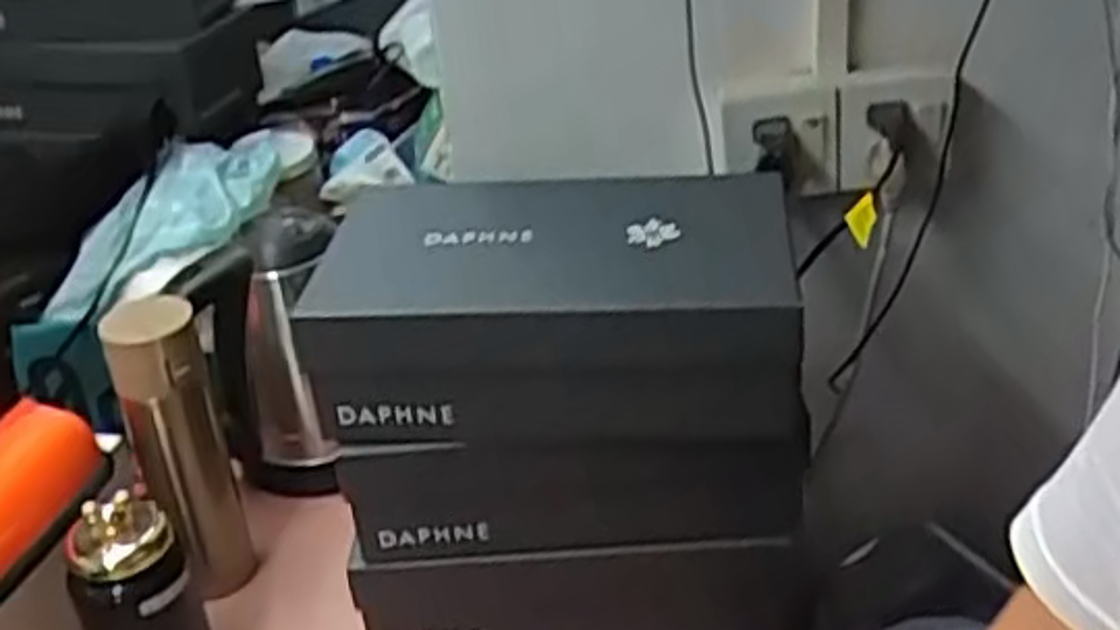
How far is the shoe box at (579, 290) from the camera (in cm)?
79.2
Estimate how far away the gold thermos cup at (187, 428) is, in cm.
89.5
